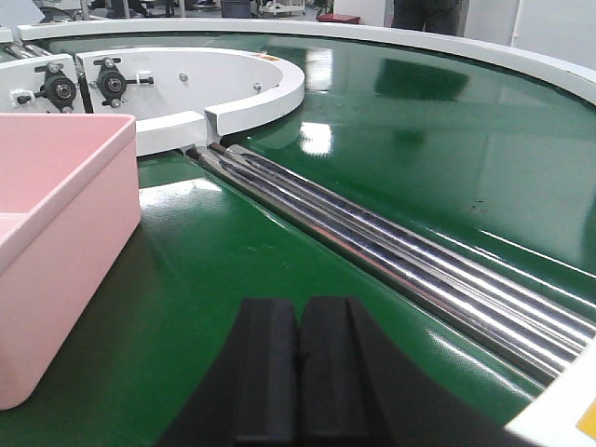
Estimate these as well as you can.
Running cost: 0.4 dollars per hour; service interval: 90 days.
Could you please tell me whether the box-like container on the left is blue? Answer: No, the container on the left is pink.
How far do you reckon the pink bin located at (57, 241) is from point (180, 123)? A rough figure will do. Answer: About 33 centimeters.
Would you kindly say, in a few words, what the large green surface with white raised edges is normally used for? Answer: Carrying items along
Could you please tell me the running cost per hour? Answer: The running cost is 0.4 dollars per hour.
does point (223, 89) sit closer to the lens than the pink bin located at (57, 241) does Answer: Nope.
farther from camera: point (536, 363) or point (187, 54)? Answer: Point (187, 54).
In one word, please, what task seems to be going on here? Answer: Sorting
